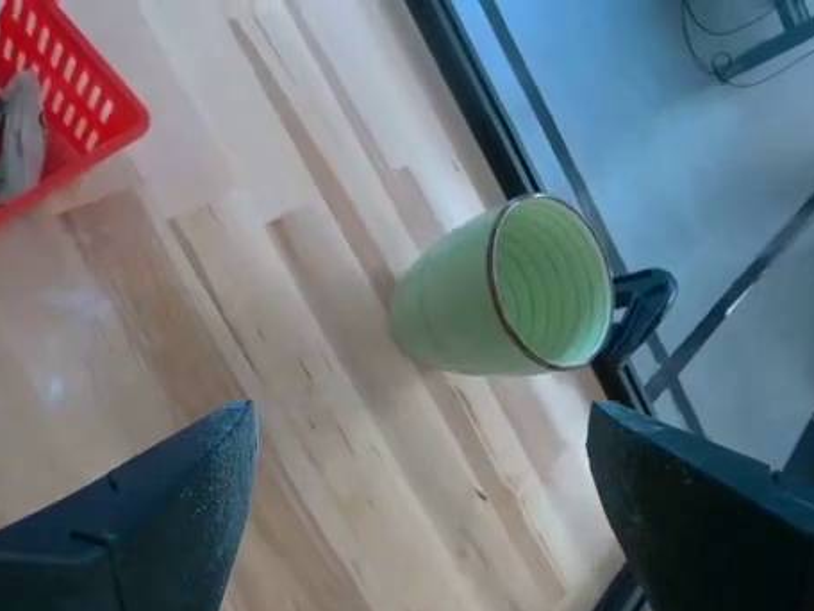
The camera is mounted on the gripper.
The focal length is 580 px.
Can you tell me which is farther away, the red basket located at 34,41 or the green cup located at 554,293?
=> The green cup
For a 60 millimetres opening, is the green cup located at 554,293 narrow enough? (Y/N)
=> N
